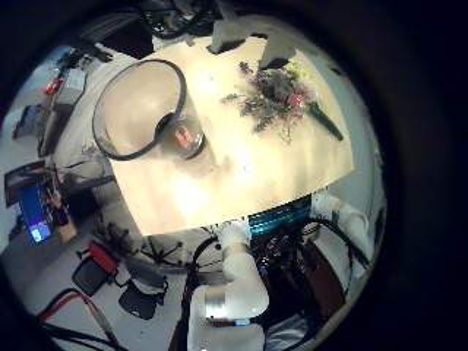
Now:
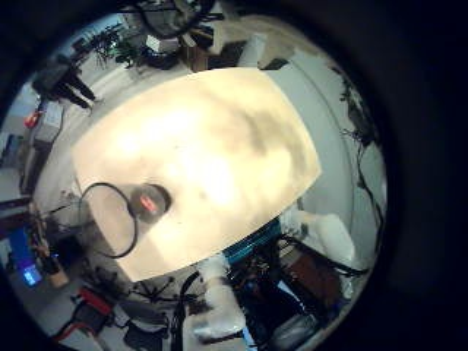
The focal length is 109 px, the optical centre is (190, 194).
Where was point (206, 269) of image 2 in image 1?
[227, 234]
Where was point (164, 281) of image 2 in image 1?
[172, 245]
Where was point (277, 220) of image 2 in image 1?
[310, 198]
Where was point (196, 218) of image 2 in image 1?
[231, 169]
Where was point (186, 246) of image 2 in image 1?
[212, 201]
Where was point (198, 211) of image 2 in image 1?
[234, 160]
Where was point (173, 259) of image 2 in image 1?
[193, 214]
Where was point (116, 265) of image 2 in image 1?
[129, 222]
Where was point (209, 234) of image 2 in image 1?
[241, 192]
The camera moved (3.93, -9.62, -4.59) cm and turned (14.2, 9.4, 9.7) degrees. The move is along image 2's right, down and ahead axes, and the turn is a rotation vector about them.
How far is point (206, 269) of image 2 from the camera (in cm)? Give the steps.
In image 1: (227, 234)
Lens distortion: too large to triangulate
Depth by eye ≈ 38.4 cm
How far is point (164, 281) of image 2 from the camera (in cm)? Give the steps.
In image 1: (172, 245)
Lens distortion: too large to triangulate
Depth by eye ≈ 118.3 cm
